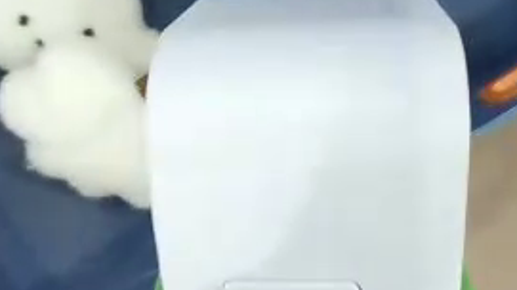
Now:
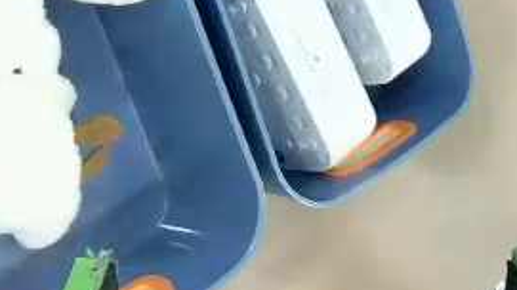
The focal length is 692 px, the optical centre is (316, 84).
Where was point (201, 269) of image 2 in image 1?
hidden
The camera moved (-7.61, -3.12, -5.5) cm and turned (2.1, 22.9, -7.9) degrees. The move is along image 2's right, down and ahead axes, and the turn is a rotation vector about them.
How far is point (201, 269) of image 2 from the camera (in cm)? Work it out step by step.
Same point in image 1: hidden, so can't triangulate
Depth ≈ 34.6 cm
